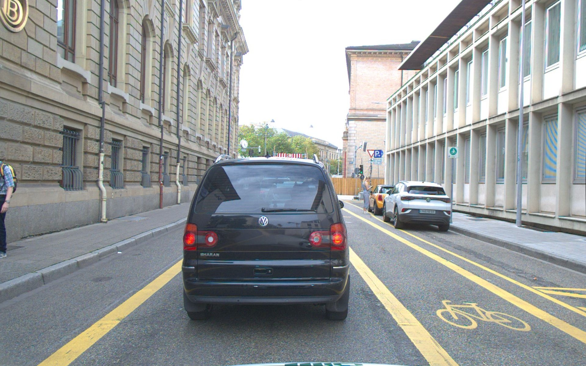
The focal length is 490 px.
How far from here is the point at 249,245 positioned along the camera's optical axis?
15.4 feet

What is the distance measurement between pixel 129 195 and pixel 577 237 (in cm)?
1436

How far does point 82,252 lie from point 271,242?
6381 millimetres

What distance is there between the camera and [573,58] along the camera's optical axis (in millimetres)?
15574

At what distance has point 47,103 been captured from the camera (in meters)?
11.5

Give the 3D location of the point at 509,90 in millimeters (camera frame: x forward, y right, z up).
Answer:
(19546, 8385, 3391)

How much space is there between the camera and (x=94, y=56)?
14.5 meters

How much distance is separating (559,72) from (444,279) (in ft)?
37.4

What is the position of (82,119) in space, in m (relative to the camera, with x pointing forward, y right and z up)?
(13.57, -5.92, 1.60)

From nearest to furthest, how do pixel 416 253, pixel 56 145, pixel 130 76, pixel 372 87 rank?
pixel 416 253, pixel 56 145, pixel 130 76, pixel 372 87

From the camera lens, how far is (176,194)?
25203mm

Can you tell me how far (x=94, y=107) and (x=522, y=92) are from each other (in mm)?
14459

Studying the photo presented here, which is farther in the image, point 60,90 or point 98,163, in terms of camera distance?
point 98,163

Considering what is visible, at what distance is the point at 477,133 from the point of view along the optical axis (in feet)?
76.7

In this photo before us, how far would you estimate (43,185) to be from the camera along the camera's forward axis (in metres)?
11.5

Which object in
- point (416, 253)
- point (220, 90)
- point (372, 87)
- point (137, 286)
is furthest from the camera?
point (372, 87)

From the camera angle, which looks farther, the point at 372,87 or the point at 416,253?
the point at 372,87

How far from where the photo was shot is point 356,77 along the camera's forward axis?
64753 mm

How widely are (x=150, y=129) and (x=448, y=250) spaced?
1318cm

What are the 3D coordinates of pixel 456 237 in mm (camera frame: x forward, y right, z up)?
(14726, 4737, -1644)

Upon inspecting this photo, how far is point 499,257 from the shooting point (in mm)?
10834

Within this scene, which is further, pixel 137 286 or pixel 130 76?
pixel 130 76

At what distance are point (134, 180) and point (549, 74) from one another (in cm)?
1526
